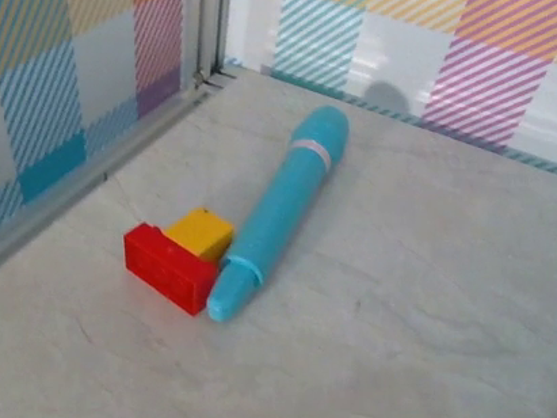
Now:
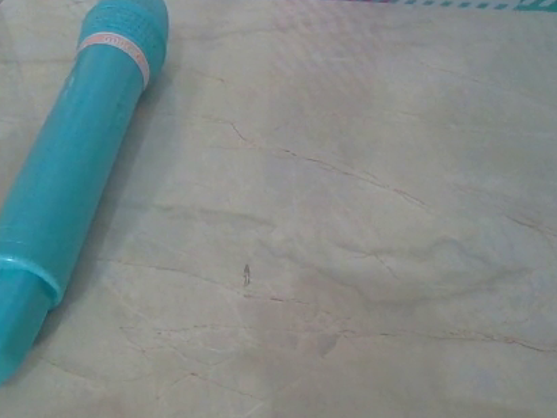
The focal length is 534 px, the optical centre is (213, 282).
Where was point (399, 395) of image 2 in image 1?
[422, 391]
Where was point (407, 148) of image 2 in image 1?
[474, 262]
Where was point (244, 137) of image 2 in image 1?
[375, 225]
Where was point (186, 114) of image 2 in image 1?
[342, 199]
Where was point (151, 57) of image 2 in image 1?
[333, 159]
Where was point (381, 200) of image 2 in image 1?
[447, 288]
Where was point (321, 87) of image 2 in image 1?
[433, 205]
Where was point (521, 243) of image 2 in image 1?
[521, 338]
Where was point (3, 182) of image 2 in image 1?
[227, 211]
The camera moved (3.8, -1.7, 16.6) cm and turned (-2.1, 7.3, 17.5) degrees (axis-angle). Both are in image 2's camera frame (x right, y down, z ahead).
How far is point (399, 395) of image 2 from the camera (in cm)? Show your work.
In image 1: (422, 391)
Lens distortion: small
Corrected for the turn = (422, 391) rotated by (2.1, -7.3, -17.5) degrees = (366, 312)
Disparity in y = 312 - 395 = -83 px
Pixels from centre = 312 - 282 = 30 px
Depth = (focal length × move down - pixels from centre × move ahead) / disparity = (534 × (-1.7) - 30 × 16.6) / (-83) = (-907.8 - 498) / (-83) = -1405.8 / (-83) = 16.9 cm
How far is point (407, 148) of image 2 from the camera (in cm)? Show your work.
In image 1: (474, 262)
Lens distortion: small
Corrected for the turn = (474, 262) rotated by (2.1, -7.3, -17.5) degrees = (376, 180)
Disparity in y = 180 - 148 = 32 px
Pixels from centre = 180 - 282 = -102 px
Depth = (focal length × move down - pixels from centre × move ahead) / disparity = (534 × (-1.7) - (-102) × 16.6) / 32 = (-907.8 - (-1693.2)) / 32 = 785.4 / 32 = 24.5 cm
